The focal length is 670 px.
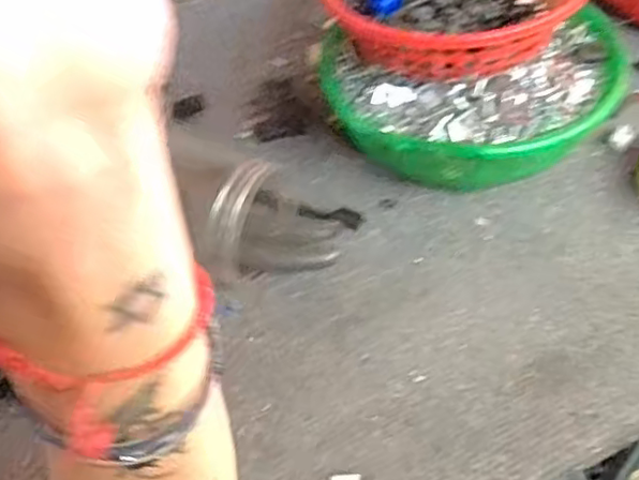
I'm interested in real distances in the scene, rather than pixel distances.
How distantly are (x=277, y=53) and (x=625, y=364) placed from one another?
1.395 ft

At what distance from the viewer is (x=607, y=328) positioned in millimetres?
433

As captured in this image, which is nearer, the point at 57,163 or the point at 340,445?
the point at 57,163

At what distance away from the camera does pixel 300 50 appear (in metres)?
0.656

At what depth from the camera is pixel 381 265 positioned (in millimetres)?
483

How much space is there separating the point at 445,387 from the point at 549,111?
20.6cm

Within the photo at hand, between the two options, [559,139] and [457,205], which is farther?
[457,205]

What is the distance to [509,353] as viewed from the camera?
16.89 inches

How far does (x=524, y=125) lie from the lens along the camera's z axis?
459 mm

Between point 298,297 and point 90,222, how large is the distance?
359 mm

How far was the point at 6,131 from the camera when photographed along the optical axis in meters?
0.091

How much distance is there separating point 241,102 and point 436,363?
0.310 metres

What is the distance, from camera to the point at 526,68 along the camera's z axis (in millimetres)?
484

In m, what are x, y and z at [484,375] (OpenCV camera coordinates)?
(0.105, 0.086, 0.421)

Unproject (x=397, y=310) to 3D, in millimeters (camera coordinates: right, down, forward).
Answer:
(54, 49, 460)

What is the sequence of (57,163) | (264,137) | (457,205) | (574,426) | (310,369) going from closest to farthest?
1. (57,163)
2. (574,426)
3. (310,369)
4. (457,205)
5. (264,137)

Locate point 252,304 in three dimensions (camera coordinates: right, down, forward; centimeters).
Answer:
(-4.6, 4.5, 46.6)

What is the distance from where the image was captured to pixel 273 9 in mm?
708

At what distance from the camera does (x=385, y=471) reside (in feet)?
1.265

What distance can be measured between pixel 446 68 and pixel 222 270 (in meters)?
0.202

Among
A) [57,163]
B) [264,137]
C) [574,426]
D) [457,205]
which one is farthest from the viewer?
[264,137]

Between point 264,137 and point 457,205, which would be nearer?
point 457,205

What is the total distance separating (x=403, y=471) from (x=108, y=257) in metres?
0.303
